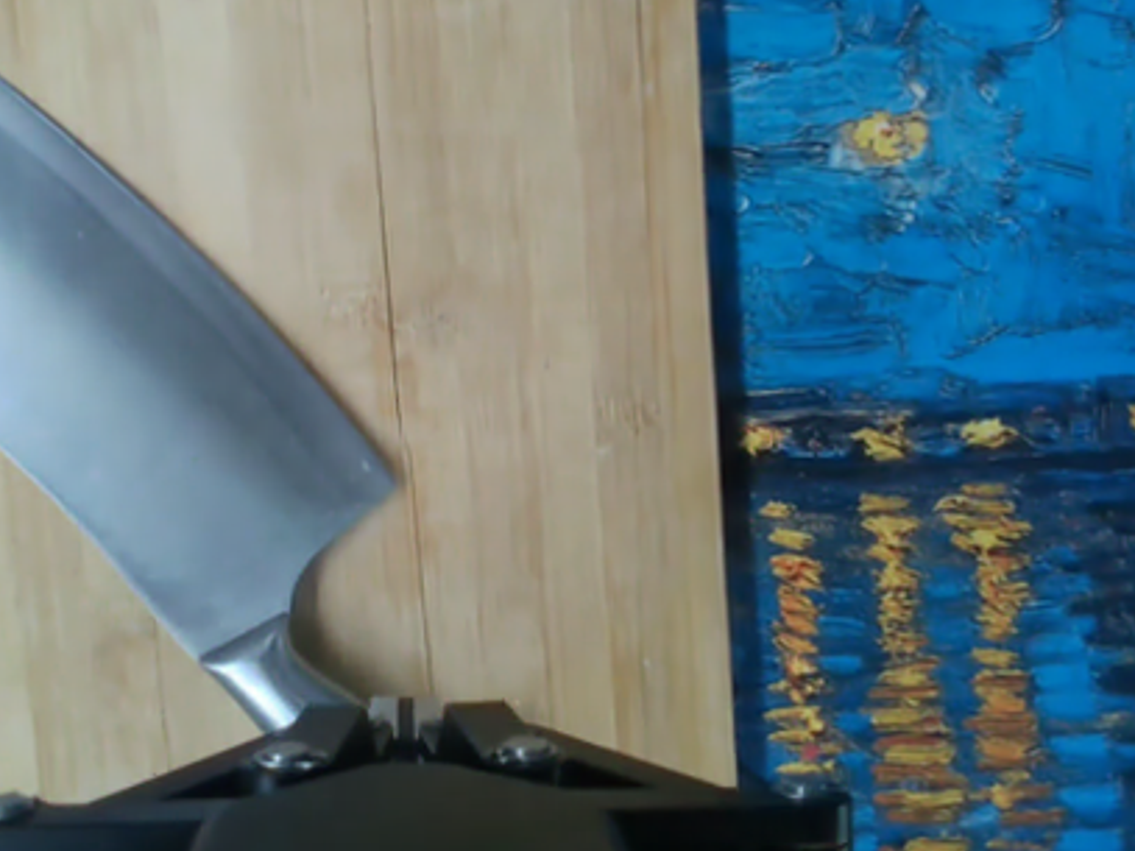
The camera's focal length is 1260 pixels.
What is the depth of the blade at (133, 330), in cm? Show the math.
Actual size: about 8.2 cm
Edges: (15, 462), (200, 257)
Apparent size = sqrt((200 - 15)^2 + (462 - 257)^2) = 276 px
Depth = focal length * actual size / apparent size = 1260 * 8.2 / 276 = 37.4 cm
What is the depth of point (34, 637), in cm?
38.5
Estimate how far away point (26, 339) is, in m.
0.37
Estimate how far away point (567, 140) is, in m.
0.37
